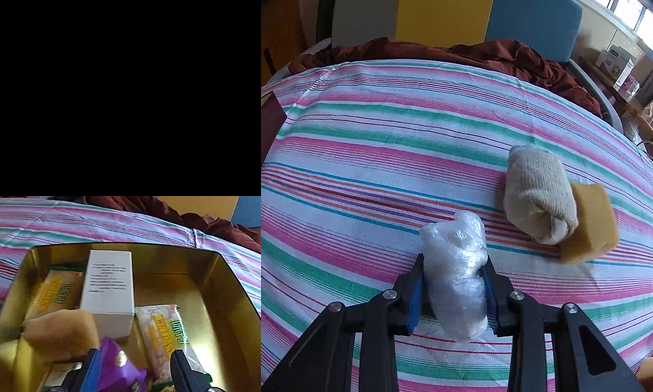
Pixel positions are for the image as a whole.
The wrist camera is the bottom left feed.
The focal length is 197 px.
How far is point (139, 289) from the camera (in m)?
0.274
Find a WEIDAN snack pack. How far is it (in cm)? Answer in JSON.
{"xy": [165, 331], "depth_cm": 20.5}
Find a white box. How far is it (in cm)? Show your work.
Pixel: (109, 286)
Endpoints: (82, 294), (134, 294)
Size in the image = 134 − 82 = 52 px
True size ≈ 5.1 cm
Depth = focal length × true size ÷ size in the image = 197 × 5.1 ÷ 52 = 19.3 cm
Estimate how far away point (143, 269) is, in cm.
29.2
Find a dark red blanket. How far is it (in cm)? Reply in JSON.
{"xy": [232, 228], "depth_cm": 43.1}
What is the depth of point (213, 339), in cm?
23.8
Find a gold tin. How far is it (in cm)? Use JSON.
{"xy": [248, 302], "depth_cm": 21.5}
